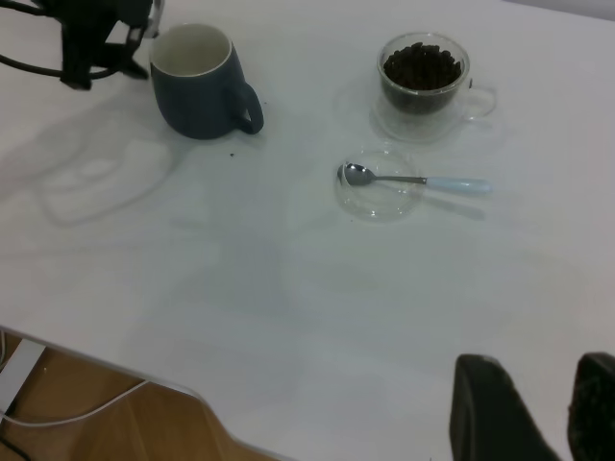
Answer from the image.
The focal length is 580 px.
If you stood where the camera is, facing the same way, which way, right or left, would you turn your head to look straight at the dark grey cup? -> Left.
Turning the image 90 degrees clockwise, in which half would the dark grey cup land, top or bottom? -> Top.
